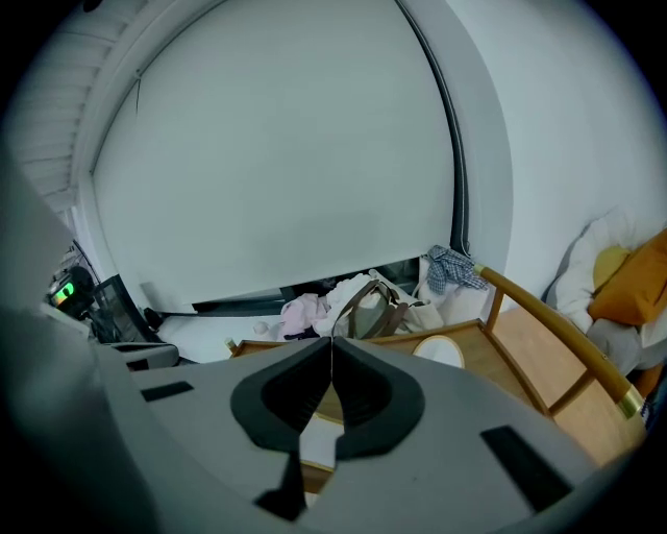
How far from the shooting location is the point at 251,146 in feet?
1.627

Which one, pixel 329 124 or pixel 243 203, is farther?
pixel 243 203

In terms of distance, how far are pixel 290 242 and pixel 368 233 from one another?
1.112 ft

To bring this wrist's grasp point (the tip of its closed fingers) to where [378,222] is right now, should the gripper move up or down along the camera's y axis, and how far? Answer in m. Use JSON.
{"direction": "up", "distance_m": 0.223}

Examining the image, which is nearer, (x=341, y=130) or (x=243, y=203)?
(x=341, y=130)

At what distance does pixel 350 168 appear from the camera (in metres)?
0.538

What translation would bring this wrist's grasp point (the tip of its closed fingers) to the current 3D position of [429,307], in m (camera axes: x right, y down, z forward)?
(0.305, 0.082, 0.326)

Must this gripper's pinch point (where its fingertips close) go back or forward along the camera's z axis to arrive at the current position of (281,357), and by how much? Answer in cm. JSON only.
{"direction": "back", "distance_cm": 3.3}

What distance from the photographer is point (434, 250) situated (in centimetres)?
61.8

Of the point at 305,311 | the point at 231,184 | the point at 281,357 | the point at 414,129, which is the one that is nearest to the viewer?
the point at 281,357

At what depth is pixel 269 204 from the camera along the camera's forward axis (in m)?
0.599

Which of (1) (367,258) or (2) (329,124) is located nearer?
(2) (329,124)

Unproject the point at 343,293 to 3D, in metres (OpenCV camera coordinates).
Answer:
(0.045, 0.131, 0.676)

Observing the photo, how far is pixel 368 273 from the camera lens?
29.24 inches

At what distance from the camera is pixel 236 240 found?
2.178 feet

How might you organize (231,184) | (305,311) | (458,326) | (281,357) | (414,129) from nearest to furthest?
(281,357) → (458,326) → (414,129) → (231,184) → (305,311)

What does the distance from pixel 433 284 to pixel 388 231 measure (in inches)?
11.71

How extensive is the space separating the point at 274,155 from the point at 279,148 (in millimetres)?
34

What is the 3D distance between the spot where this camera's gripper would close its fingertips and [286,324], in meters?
0.725

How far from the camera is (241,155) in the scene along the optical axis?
0.510 m

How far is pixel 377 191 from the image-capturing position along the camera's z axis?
1.888ft

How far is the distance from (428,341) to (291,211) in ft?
2.035

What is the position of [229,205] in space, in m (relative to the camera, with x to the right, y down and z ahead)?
(-0.449, -0.250, 0.594)

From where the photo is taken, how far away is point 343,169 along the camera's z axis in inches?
21.31

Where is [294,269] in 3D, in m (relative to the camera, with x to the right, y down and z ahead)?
(-0.182, 0.030, 0.732)

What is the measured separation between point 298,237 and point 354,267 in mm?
289

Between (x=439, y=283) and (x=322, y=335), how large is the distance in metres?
0.520
